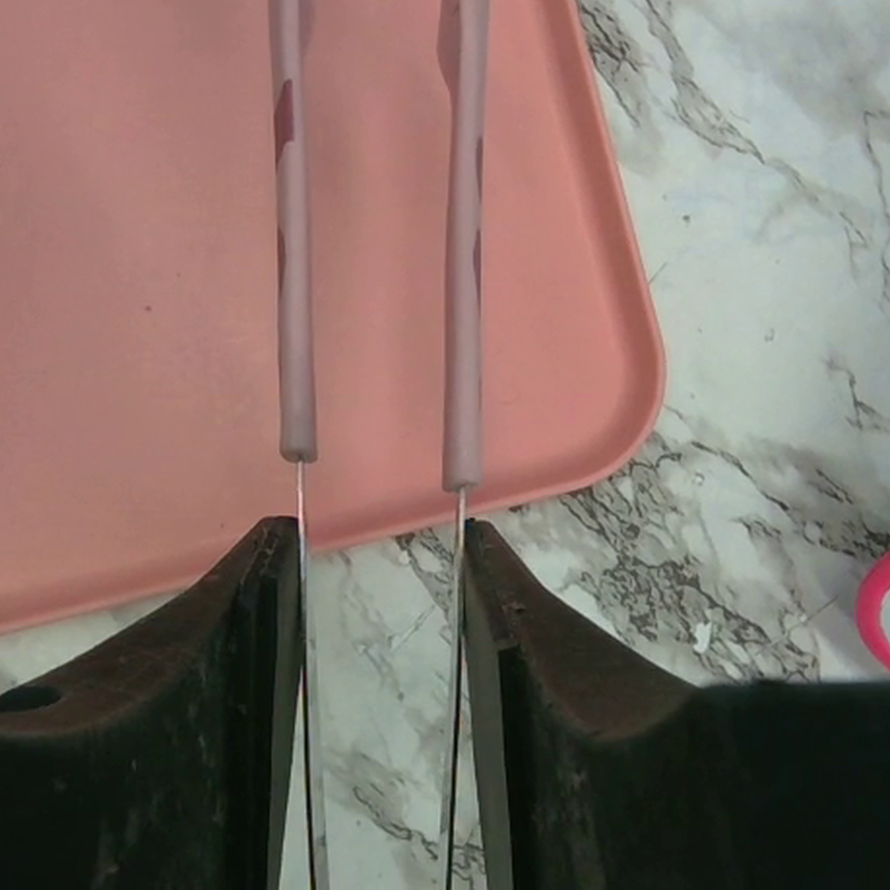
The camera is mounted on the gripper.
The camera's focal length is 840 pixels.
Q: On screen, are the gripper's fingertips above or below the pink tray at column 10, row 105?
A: below
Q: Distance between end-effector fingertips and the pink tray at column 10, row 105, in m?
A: 0.169
